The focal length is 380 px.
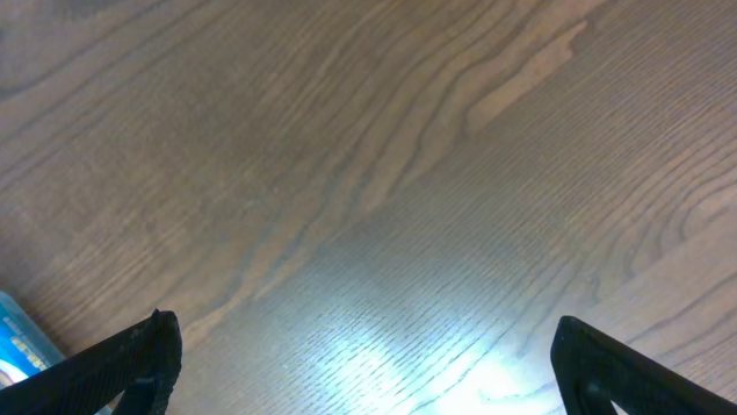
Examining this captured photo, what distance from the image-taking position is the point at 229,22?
286 mm

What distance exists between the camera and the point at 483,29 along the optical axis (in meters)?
0.289

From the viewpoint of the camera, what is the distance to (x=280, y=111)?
29.5 cm

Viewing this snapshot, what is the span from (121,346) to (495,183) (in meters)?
0.280

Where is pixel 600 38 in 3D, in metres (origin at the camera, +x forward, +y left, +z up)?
(0.290, -0.180, 0.131)

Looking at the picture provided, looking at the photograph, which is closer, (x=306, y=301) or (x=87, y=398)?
(x=87, y=398)

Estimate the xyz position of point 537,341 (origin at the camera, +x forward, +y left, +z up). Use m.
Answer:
(0.323, -0.145, -0.115)

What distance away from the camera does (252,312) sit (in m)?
0.317

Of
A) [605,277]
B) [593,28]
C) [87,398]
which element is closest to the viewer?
[87,398]

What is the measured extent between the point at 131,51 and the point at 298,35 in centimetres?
13.1

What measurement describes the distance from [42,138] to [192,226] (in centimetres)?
13.6

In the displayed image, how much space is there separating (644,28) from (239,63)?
0.315 meters

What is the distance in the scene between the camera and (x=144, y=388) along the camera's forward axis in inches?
3.26

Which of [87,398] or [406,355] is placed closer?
[87,398]

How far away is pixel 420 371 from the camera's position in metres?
0.325

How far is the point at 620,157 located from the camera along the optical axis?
30.3cm

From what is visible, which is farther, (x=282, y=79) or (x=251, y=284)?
(x=251, y=284)

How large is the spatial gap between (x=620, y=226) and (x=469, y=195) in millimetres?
129

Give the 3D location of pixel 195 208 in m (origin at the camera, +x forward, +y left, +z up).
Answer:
(0.305, 0.141, -0.001)

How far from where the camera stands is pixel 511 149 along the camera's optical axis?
301 millimetres

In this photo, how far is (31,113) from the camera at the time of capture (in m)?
0.293

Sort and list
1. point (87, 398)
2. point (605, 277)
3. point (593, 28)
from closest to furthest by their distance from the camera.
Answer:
point (87, 398)
point (593, 28)
point (605, 277)

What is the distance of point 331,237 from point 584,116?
0.224 meters
